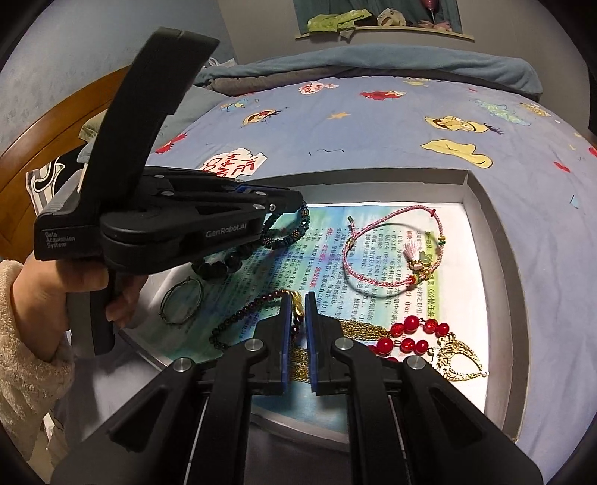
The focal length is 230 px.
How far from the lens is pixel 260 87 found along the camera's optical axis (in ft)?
2.919

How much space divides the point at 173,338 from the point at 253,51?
2.485 metres

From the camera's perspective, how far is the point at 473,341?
0.304 ft

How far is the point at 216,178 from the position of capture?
0.524 feet

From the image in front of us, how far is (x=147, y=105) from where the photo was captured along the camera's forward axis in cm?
6.1

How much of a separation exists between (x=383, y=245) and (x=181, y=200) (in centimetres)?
13.9

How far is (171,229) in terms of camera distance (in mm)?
76

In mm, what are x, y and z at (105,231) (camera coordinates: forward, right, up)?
(63, -70, 5)

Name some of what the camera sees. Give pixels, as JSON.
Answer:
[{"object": "dark teal-and-bronze beaded bracelet", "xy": [295, 233]}, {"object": "dark red beaded bracelet", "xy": [238, 316]}]

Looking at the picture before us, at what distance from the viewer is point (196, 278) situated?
0.198 metres

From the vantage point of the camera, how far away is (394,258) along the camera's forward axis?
6.03 inches

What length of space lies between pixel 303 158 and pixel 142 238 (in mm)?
271

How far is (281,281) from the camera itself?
17.1 centimetres

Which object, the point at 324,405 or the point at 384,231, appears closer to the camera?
the point at 324,405

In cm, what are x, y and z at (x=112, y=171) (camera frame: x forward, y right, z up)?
(6.6, -7.2, 2.9)

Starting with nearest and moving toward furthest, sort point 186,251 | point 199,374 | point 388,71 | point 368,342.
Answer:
point 199,374 → point 186,251 → point 368,342 → point 388,71

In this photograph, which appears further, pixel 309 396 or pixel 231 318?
pixel 231 318

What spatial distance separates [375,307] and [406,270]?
0.035 meters
